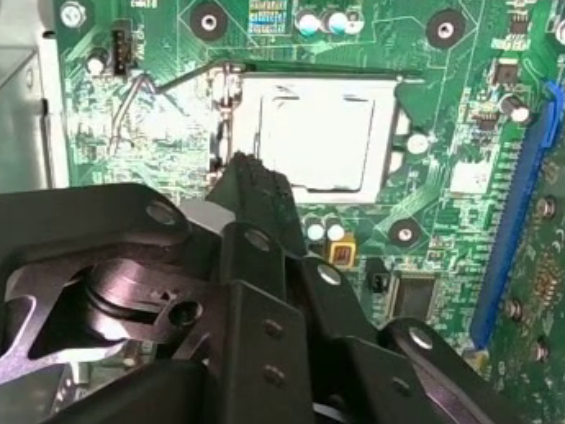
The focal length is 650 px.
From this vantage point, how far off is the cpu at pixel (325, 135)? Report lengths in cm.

Approximately 22.3 cm.

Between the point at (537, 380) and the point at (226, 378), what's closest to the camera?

The point at (226, 378).

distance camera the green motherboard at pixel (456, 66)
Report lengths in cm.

Approximately 22.1 cm.

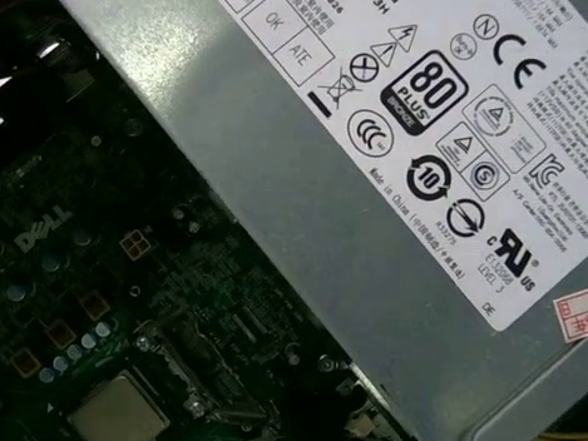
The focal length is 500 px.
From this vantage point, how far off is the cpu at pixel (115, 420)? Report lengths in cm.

Approximately 20.6 cm.

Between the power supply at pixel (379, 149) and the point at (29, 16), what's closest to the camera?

The power supply at pixel (379, 149).

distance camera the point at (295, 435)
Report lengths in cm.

Approximately 21.7 cm.

